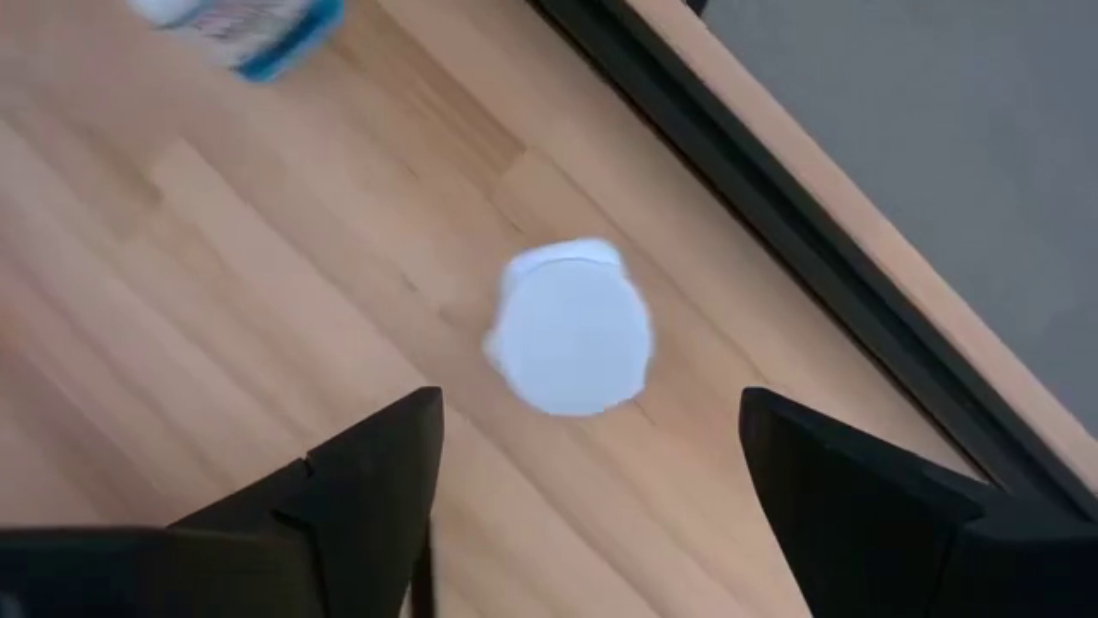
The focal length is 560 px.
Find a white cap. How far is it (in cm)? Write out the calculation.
Location: (570, 340)
Opposite edges: (495, 362), (639, 297)
Span in the image = √((639 − 495)² + (362 − 297)²) = 158 px
Real span ≈ 3.9 cm
Depth = focal length × real span ÷ span in the image = 560 × 3.9 ÷ 158 = 13.8 cm
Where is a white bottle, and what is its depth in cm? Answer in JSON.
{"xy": [253, 33], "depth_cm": 18.6}
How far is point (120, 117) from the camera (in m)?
0.223
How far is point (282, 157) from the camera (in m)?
0.221
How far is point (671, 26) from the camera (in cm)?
20.0
